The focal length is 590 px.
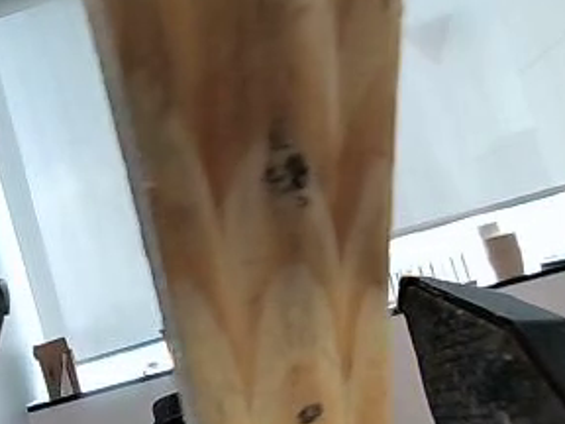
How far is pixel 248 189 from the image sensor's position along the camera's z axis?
0.241ft

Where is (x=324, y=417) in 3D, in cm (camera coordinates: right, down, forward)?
(0.6, 3.0, 8.7)

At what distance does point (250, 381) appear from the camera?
0.081 meters

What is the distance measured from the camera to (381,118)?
8.0cm

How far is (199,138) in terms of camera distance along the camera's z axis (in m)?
0.071

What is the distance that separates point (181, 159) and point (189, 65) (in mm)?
11

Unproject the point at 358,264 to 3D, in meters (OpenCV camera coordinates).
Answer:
(0.010, 0.007, 0.082)

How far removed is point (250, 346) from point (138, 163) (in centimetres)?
2.8

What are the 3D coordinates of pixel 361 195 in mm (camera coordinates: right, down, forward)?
(10, -2, 80)

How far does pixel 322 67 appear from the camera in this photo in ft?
0.245

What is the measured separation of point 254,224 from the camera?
0.244ft

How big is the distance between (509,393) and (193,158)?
0.048 m

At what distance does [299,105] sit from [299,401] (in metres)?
0.041

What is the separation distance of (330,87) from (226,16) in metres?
0.015

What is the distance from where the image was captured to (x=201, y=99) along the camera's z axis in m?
0.070

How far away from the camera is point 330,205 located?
7.8cm

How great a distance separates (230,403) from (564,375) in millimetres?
41

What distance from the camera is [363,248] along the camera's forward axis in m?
0.082
